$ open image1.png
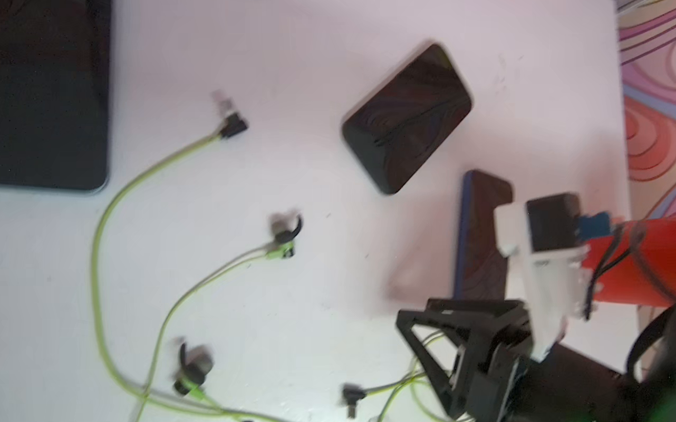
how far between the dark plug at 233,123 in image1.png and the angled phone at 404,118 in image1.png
150 millimeters.
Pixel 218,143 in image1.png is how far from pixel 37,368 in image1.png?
155 millimeters.
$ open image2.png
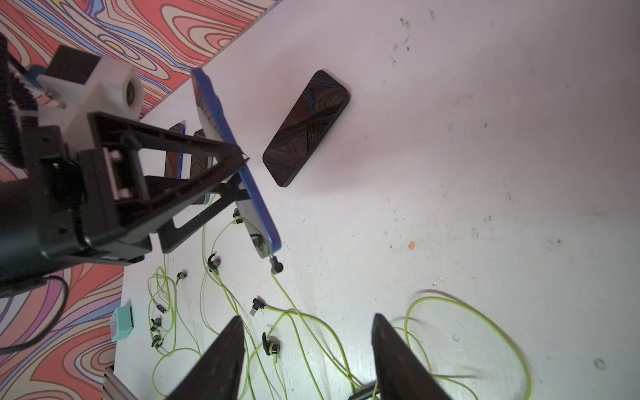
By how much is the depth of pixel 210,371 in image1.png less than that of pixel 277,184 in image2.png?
90 millimeters.
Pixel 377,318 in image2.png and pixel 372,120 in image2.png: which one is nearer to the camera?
Pixel 377,318 in image2.png.
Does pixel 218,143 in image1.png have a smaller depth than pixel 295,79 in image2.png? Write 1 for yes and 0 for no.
1
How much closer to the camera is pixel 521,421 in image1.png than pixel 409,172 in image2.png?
144 millimeters.
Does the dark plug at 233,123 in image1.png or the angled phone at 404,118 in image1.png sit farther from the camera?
The angled phone.
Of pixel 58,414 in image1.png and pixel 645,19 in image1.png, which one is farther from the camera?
Pixel 645,19 in image1.png.
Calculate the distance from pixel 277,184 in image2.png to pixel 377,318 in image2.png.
256 millimeters.
